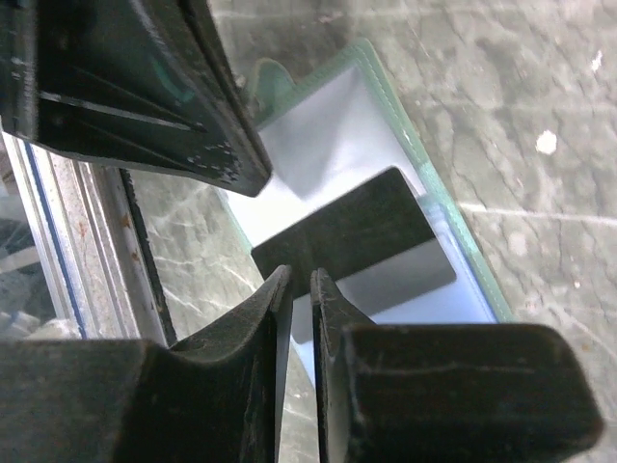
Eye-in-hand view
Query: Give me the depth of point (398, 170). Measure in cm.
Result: 17
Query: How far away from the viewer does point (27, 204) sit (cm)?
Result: 29
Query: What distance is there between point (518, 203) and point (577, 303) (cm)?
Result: 4
